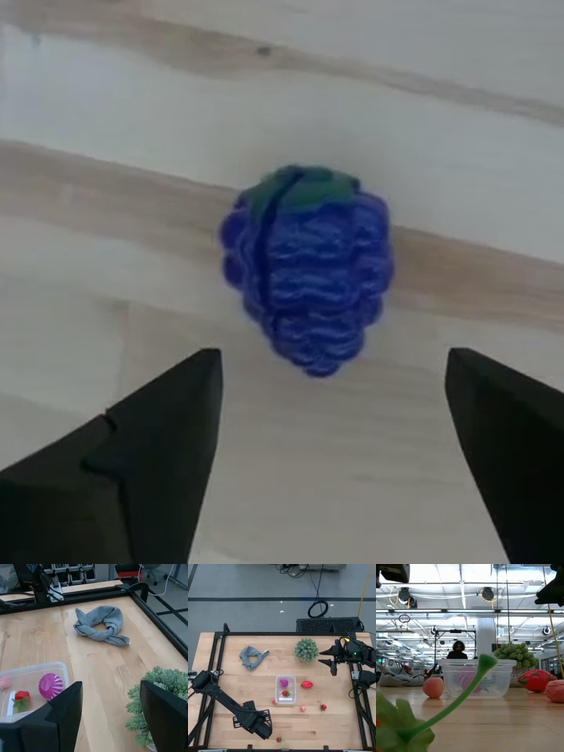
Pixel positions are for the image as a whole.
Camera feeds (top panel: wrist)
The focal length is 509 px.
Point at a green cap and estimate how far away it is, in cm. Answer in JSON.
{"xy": [328, 190], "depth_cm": 13.3}
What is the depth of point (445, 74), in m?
0.160
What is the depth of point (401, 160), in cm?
16.6
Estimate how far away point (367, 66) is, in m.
0.161
